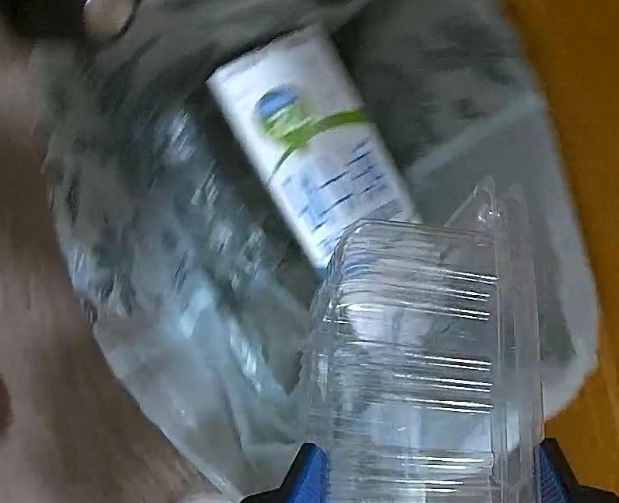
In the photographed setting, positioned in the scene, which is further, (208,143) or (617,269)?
(208,143)

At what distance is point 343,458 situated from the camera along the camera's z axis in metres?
0.129

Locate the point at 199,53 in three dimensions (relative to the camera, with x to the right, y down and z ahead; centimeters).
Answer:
(-7.2, -12.1, 27.3)

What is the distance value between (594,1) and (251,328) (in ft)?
0.873

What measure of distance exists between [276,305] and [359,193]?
0.092 m

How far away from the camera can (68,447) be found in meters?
0.335

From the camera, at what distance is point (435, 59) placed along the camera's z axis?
0.231 metres

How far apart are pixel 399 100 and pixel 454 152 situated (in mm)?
50

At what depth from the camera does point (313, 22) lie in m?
0.279

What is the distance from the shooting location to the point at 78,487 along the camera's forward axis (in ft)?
1.101

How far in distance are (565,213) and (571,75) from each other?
0.219 ft

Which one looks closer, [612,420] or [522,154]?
[522,154]

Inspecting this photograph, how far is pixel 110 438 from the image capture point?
34.3cm

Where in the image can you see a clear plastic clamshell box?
(427,405)

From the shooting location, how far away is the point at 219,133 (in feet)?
0.982

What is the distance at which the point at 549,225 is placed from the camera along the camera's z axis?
20.0 centimetres

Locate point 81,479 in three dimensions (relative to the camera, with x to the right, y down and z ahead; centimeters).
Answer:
(-20.3, 17.4, 33.7)

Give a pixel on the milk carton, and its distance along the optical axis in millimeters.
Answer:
(310, 140), 279 millimeters

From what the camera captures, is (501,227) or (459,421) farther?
(501,227)
